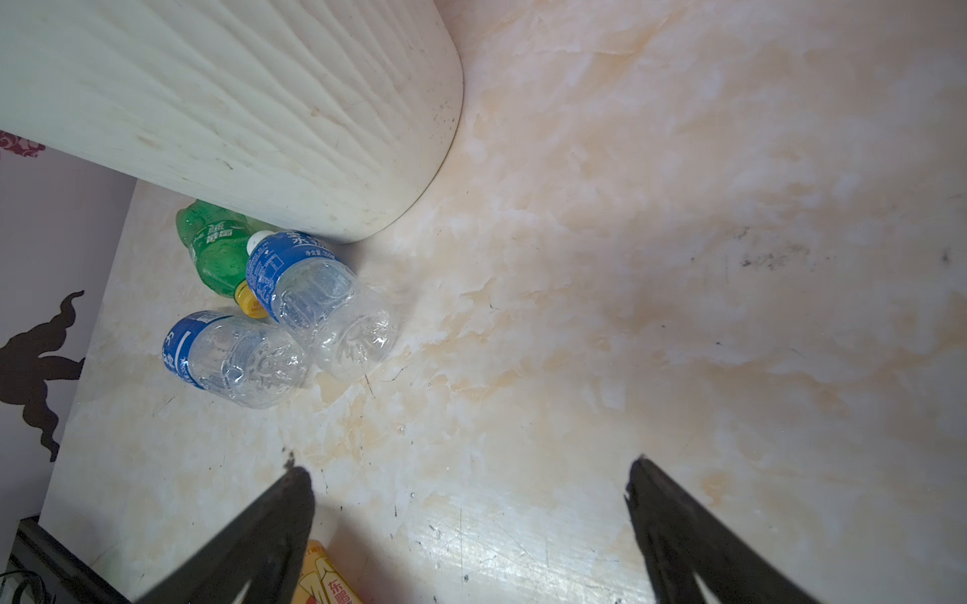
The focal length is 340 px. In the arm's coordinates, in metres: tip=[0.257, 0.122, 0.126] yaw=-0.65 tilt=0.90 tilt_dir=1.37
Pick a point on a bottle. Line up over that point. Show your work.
Bottle: at (239, 357)
Spot straight below the gripper: (561, 441)
Offset right in the picture ≈ -0.224 m
Offset up in the picture ≈ 0.051 m
Picture right, in the arm's axes = (cos(yaw), sin(yaw)) = (cos(-0.65), sin(-0.65)) = (0.796, -0.605)
Picture up, in the arm's axes = (-sin(yaw), cos(yaw)) = (0.605, 0.796)
Move = offset right · picture right + offset up · picture up = -0.224 · (0.796, -0.605) + 0.051 · (0.605, 0.796) = (-0.147, 0.176) m
Goal = tip + move = (0.257, 0.122) + (-0.147, 0.176) = (0.110, 0.298) m
Length of the move = √((-0.147)² + 0.176²) = 0.229 m
Lined up to begin with (within 0.02 m)? 0.229 ≥ 0.02, so no
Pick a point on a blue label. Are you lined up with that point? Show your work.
Blue label: at (186, 330)
Spot straight below the gripper: (561, 441)
Offset right in the picture ≈ -0.291 m
Offset up in the picture ≈ 0.075 m
Picture right, in the arm's axes = (cos(yaw), sin(yaw)) = (cos(-0.65), sin(-0.65)) = (0.796, -0.605)
Picture up, in the arm's axes = (-sin(yaw), cos(yaw)) = (0.605, 0.796)
Move = offset right · picture right + offset up · picture up = -0.291 · (0.796, -0.605) + 0.075 · (0.605, 0.796) = (-0.186, 0.236) m
Goal = tip + move = (0.257, 0.122) + (-0.186, 0.236) = (0.071, 0.358) m
Length of the move = √((-0.186)² + 0.236²) = 0.300 m
Lined up (within 0.02 m)? 0.300 ≥ 0.02, so no
